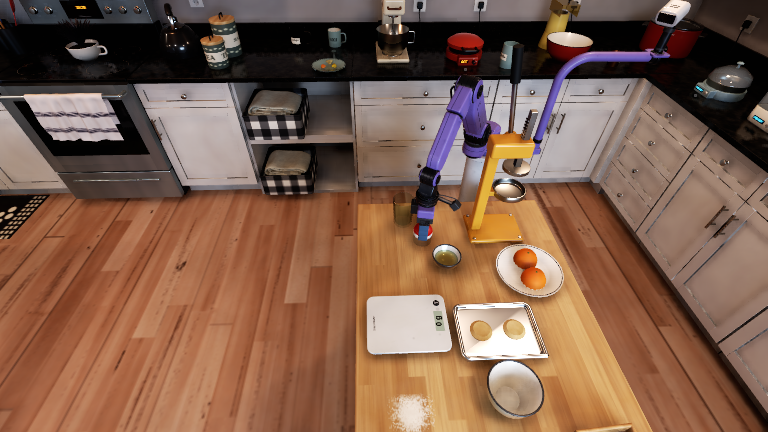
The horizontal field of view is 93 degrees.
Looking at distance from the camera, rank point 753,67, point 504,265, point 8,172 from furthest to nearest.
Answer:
point 8,172 > point 753,67 > point 504,265

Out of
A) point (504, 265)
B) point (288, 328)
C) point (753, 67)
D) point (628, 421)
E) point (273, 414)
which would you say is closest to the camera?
point (628, 421)

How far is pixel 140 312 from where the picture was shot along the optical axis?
203.0cm

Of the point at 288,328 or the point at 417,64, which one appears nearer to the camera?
the point at 288,328

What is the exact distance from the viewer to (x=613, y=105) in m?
2.341

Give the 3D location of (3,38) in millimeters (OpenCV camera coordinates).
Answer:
(-2319, -1082, 2227)

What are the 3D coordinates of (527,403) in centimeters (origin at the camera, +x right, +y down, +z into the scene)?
(32.9, 43.0, 83.7)

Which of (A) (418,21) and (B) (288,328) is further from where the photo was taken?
(A) (418,21)

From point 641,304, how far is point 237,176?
2.696 meters

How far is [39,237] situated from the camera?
7.949ft

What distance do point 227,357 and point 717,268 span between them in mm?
2480

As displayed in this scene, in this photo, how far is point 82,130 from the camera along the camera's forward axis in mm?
2177

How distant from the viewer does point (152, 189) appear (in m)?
2.602

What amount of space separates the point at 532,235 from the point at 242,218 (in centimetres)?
199.9

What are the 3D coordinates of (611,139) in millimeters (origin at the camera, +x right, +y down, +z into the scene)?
(1552, -522, 2492)

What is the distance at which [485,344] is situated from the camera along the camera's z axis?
0.954m

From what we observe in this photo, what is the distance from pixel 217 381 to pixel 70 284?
3.893ft

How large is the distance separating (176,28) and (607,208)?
3111mm

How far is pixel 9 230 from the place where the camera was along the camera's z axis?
96.65 inches

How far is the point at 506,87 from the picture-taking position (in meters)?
2.234

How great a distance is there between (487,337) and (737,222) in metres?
1.572

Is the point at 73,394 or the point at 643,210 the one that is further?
the point at 643,210

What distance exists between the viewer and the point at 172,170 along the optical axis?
8.314ft
